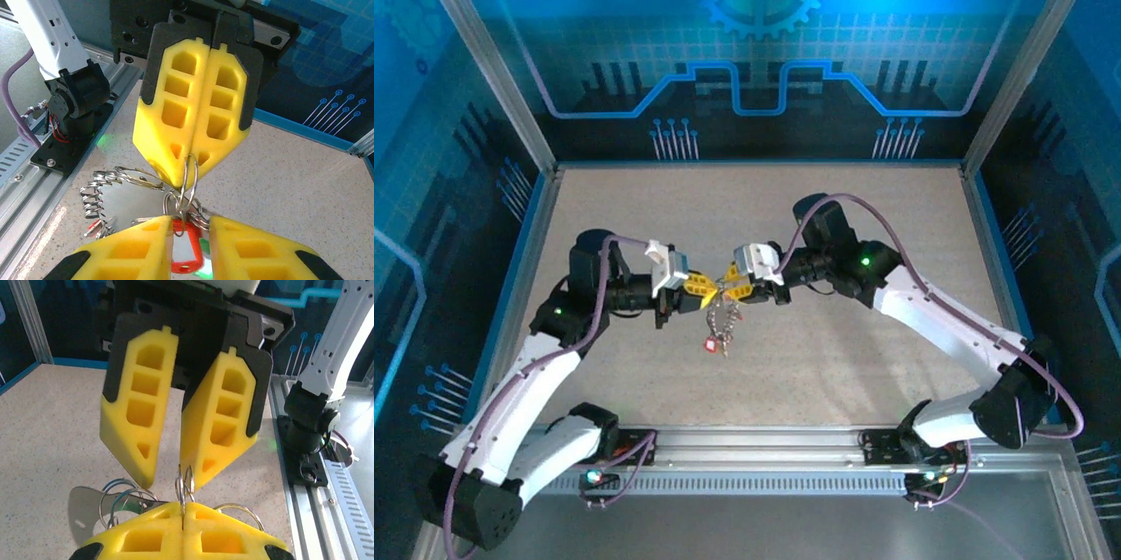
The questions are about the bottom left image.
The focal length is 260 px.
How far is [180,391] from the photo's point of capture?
2.303ft

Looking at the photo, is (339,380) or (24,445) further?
(24,445)

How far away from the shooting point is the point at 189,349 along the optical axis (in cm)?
14.2

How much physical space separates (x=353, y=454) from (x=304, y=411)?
17.2 centimetres

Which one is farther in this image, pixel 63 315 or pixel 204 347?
pixel 63 315

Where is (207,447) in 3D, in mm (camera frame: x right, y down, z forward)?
(9, 11, 107)

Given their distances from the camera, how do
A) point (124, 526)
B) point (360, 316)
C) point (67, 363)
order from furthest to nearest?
point (67, 363) > point (360, 316) > point (124, 526)

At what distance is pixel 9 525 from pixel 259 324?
461 millimetres

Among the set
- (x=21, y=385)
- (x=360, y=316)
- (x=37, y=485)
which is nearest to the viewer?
(x=360, y=316)

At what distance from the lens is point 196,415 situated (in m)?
0.123

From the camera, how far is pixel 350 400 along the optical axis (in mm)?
701

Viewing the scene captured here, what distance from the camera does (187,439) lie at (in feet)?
0.417

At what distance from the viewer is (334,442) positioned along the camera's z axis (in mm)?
558

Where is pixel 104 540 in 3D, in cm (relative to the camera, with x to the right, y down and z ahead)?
(-2.1, 3.1, 6.4)

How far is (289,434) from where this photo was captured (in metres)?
0.516

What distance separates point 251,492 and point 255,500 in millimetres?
15

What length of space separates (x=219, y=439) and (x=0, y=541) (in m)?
0.420

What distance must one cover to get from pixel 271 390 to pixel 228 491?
1.230 feet

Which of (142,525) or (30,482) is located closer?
(142,525)

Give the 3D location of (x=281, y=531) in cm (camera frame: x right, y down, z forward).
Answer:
(14.5, 17.3, 39.8)

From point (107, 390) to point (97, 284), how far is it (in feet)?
2.427

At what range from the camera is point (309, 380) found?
0.436 metres

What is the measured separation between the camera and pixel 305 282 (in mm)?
629
